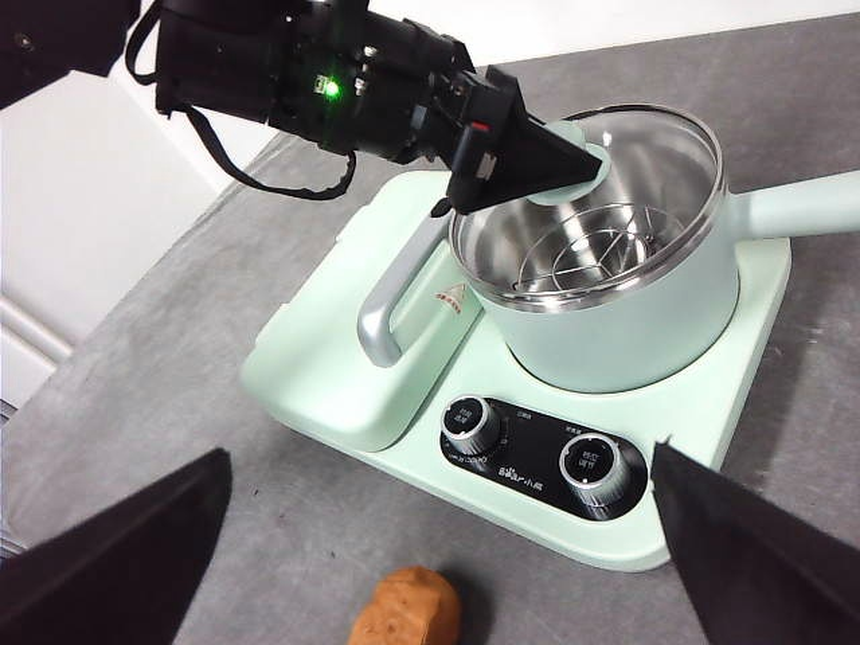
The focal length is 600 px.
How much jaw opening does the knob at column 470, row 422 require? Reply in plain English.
Width-wise, the knob at column 470, row 422 comes in at 3.3 cm.
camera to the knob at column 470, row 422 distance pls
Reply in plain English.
In this image, the depth of the knob at column 470, row 422 is roughly 36.8 cm.
